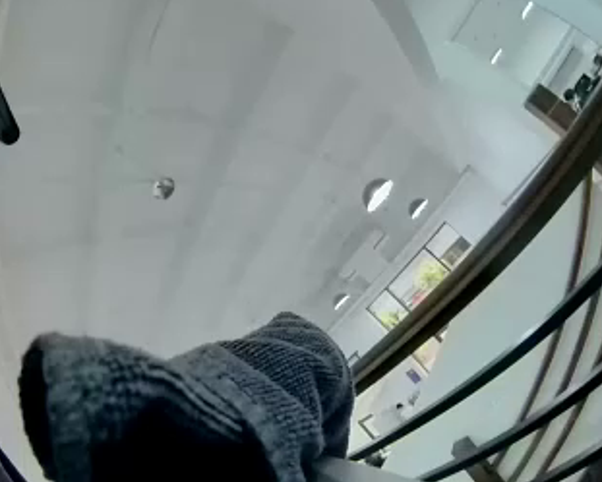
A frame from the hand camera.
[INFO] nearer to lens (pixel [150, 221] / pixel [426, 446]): Pixel [426, 446]
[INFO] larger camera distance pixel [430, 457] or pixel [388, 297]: Pixel [388, 297]
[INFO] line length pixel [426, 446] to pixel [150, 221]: 341 centimeters
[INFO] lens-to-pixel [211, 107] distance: 266 centimeters
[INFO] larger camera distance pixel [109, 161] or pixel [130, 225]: Pixel [130, 225]
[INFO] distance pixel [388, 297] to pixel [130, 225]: 691 centimeters
